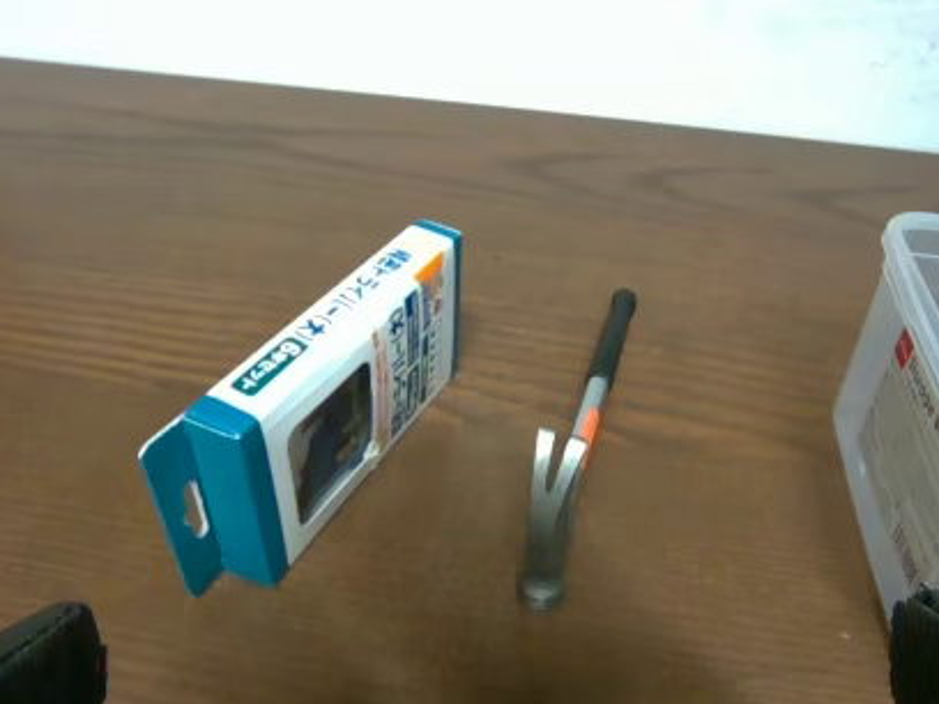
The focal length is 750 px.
Input: How far is the blue-and-white box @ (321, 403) from the end effector fingertips (inches)? Round it.
Output: 6 inches
Input: How far is the small hammer from the end effector fingertips (inches)? Round it.
Output: 6 inches
